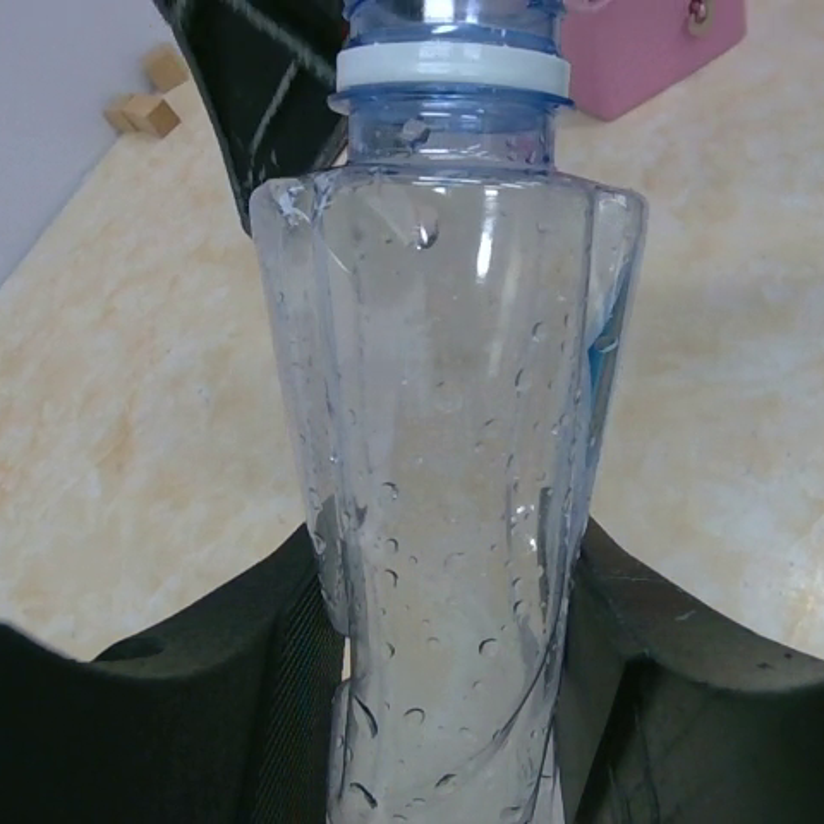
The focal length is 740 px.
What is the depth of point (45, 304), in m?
0.582
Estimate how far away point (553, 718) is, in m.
0.111
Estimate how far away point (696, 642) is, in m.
0.078
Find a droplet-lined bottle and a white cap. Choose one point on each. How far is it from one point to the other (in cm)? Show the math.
Droplet-lined bottle: at (450, 256), depth ≈ 8.0 cm
White cap: at (430, 60), depth ≈ 8.5 cm
Offset in the image plane ≈ 2.4 cm
Depth offset = 8.5 − 8.0 = 0.5 cm
Total distance = √(offset in the image plane² + depth offset²) = √(2.4² + 0.5²) = 2.5 cm
